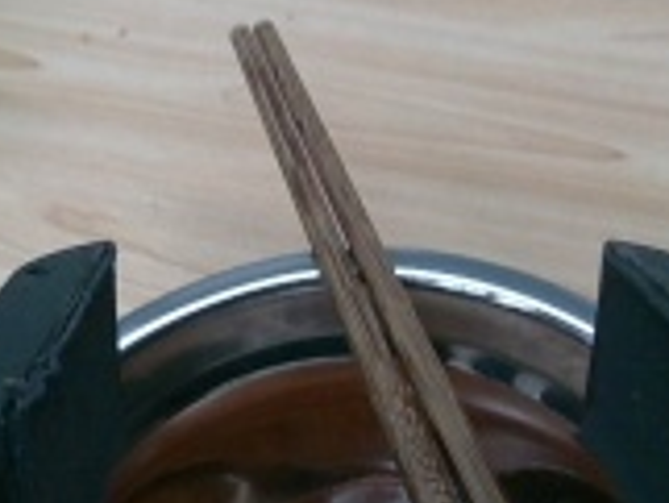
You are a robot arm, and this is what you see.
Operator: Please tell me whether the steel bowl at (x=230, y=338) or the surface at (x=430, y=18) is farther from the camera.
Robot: surface at (x=430, y=18)
